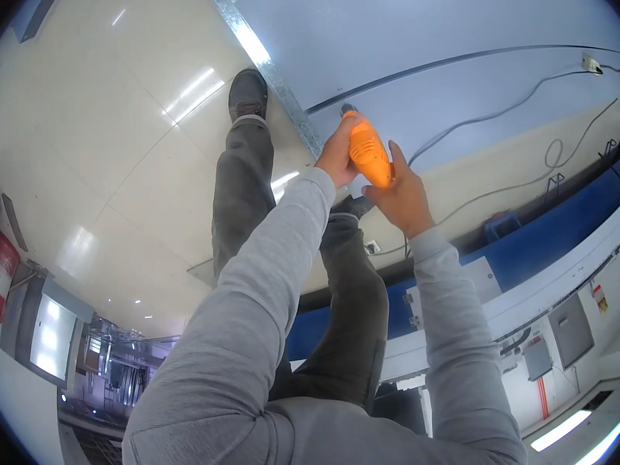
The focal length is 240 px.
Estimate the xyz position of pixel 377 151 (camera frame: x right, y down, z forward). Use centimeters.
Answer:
(11.2, -13.4, 37.1)

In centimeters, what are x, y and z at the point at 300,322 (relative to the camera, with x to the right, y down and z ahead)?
(-6.0, 53.2, 134.9)

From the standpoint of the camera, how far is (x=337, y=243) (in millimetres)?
839

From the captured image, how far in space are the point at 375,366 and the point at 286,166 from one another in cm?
67.1

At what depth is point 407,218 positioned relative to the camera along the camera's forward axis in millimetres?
357

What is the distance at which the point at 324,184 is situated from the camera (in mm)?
390

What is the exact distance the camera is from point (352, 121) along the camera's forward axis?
38.7 cm

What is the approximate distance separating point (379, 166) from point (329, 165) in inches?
3.34

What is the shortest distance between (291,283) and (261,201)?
23.9 centimetres

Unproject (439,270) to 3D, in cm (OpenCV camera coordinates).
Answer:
(19.2, 5.8, 31.6)

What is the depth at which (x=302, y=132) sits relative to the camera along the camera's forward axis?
0.686 meters

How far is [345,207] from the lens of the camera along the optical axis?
2.997ft

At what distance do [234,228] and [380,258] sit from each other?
0.952 meters

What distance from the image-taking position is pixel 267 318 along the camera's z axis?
24.9 centimetres

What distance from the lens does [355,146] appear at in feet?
1.277

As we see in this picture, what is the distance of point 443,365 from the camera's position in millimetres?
273

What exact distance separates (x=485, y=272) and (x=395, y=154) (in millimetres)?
992
